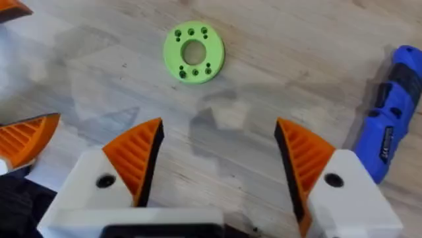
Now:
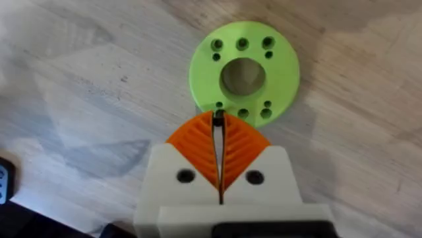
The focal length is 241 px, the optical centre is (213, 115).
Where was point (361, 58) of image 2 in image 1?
[255, 39]
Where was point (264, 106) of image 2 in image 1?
[206, 66]
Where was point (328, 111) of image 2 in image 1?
[246, 71]
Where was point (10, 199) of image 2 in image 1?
[26, 177]
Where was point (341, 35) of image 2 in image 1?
[242, 28]
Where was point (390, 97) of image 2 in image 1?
[276, 59]
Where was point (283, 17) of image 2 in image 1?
[211, 21]
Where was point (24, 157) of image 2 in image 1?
hidden
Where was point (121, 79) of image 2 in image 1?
[123, 65]
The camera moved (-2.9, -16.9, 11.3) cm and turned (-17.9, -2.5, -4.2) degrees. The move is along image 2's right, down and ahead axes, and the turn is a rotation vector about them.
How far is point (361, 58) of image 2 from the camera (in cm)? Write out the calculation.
Same point in image 1: (255, 39)
Lens distortion: small
Corrected for the turn = (255, 39) rotated by (17.9, 2.5, 4.2) degrees = (284, -53)
Parallax in y = -53 − 58 = -111 px
Pixels from centre = -53 − 115 = -168 px
Depth = (focal length × move down − pixels from centre × move ahead) ÷ parallax = (241 × (-16.9) − (-168) × 11.3) ÷ (-111) = (-4072.9 − (-1898.4)) ÷ (-111) = -2174.5 ÷ (-111) = 19.6 cm
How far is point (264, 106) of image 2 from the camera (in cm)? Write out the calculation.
Same point in image 1: (206, 66)
Lens distortion: small
Corrected for the turn = (206, 66) rotated by (17.9, 2.5, 4.2) degrees = (223, -21)
Parallax in y = -21 − 106 = -127 px
Pixels from centre = -21 − 115 = -136 px
Depth = (focal length × move down − pixels from centre × move ahead) ÷ parallax = (241 × (-16.9) − (-136) × 11.3) ÷ (-127) = (-4072.9 − (-1536.8)) ÷ (-127) = -2536.1 ÷ (-127) = 20.0 cm
